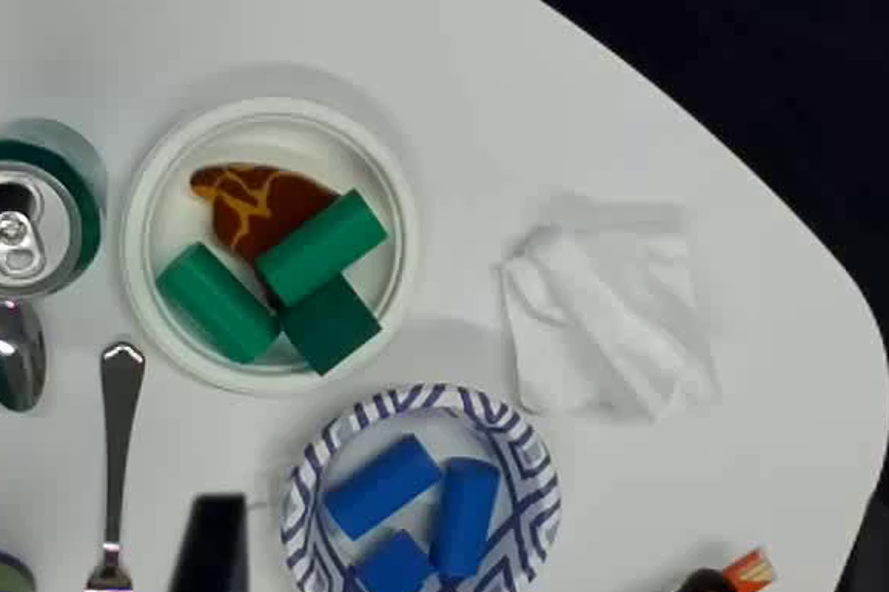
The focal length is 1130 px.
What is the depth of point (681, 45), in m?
1.396
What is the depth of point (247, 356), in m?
0.572
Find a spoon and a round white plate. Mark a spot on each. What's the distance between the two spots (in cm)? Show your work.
Spoon: pixel (23, 346), depth ≈ 56.4 cm
Round white plate: pixel (290, 133), depth ≈ 56.6 cm
Gap in the image plane ≈ 17.0 cm
Depth gap = 56.6 − 56.4 = 0.2 cm
Straight-line distance = √(gap in the image plane² + depth gap²) = √(17.0² + 0.2²) = 17.0 cm
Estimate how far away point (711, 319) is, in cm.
64.3
